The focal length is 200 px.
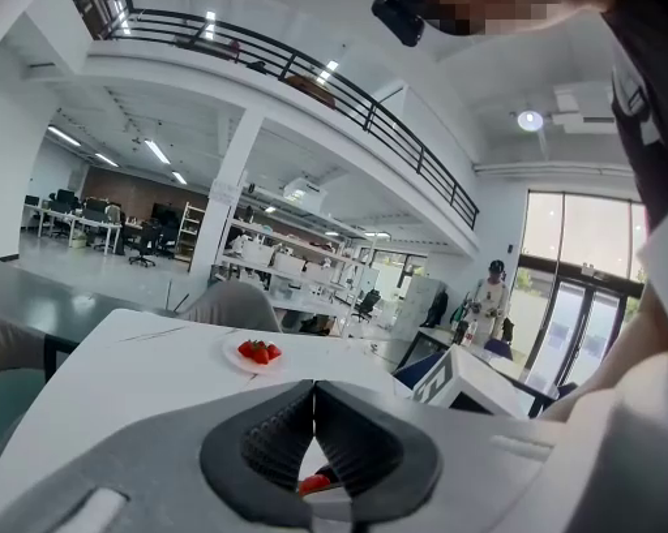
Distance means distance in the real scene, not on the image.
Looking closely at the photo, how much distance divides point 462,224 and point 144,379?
489.8 centimetres

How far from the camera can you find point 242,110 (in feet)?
5.724

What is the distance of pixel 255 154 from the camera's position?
321.3cm

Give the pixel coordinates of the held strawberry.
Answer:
(315,485)

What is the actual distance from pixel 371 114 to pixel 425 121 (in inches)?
70.11

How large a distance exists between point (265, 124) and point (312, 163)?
4.300 ft

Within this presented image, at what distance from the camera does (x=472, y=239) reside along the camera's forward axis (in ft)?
13.876

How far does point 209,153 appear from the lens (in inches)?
134.72

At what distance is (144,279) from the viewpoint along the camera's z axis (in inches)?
110.27

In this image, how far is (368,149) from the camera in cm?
246.1

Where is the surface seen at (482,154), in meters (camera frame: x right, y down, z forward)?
(4.116, -3.174, 4.518)

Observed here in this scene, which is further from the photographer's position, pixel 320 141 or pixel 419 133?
pixel 419 133

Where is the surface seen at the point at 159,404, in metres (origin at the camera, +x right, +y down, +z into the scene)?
(-0.229, 0.180, 0.165)

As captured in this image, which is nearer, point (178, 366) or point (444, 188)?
point (178, 366)

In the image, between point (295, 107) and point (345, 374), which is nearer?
point (345, 374)

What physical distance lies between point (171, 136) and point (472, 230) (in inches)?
283.98

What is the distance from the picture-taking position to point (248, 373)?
0.318 metres

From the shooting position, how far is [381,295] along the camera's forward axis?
6652 mm
